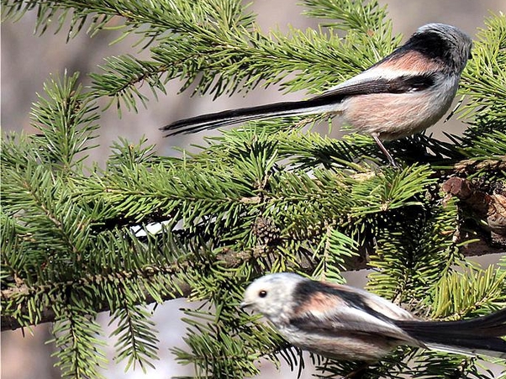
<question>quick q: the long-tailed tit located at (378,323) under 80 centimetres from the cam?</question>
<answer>yes</answer>
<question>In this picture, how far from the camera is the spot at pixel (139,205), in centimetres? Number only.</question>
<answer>44.7</answer>
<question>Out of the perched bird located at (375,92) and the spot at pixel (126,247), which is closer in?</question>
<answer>spot at pixel (126,247)</answer>
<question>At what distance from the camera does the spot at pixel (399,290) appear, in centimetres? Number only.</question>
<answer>43.8</answer>
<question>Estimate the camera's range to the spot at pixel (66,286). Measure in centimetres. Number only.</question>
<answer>40.9</answer>
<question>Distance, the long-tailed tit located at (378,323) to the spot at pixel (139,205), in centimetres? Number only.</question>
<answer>11.8</answer>
